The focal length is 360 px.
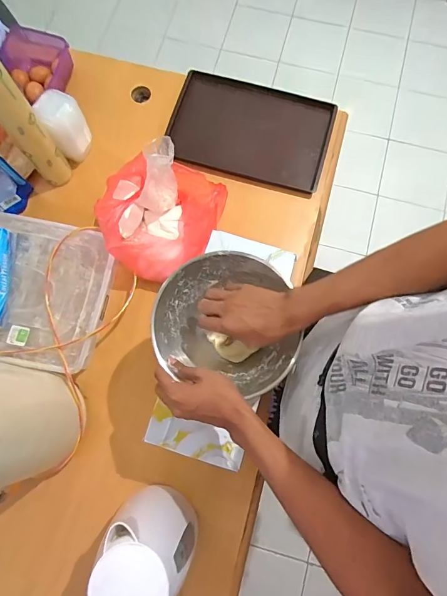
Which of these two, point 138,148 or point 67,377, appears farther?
point 138,148

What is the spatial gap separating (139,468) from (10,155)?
2.320 ft

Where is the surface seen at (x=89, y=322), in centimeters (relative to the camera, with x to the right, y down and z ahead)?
(-26.0, 4.7, 70.6)

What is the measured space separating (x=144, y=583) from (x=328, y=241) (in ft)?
5.241

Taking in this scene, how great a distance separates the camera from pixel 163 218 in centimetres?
78.6

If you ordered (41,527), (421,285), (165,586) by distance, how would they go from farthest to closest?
(41,527)
(165,586)
(421,285)

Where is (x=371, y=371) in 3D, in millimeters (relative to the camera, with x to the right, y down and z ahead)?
(146, 73, 358)

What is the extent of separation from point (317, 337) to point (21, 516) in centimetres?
61.3

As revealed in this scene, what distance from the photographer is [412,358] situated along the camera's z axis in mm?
319

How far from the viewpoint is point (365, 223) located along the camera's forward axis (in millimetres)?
1737

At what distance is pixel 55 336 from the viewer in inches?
27.11

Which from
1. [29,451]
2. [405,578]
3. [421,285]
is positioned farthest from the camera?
[29,451]

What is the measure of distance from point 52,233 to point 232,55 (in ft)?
5.519

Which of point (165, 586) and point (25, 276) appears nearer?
point (165, 586)

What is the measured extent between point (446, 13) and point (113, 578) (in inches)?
107.99

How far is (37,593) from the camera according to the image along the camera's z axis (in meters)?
0.605

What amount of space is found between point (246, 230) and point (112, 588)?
2.306 ft

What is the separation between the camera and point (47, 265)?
72.4cm

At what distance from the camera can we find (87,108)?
0.865m

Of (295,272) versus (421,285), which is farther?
(295,272)

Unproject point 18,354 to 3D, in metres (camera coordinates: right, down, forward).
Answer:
(-0.384, 0.105, 0.679)

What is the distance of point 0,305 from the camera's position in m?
0.659

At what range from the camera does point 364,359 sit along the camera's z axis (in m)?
0.364
